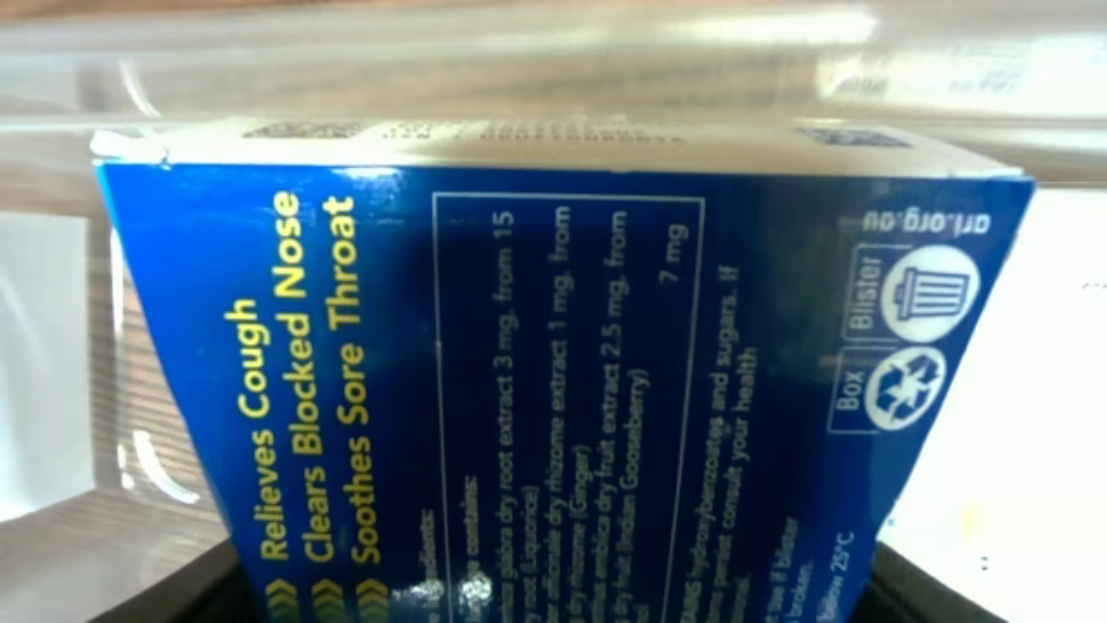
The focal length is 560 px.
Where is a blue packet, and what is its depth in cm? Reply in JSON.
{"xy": [563, 346], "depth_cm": 5.0}
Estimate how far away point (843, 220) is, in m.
0.05
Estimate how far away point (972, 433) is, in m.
0.14
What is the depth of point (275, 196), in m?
0.05
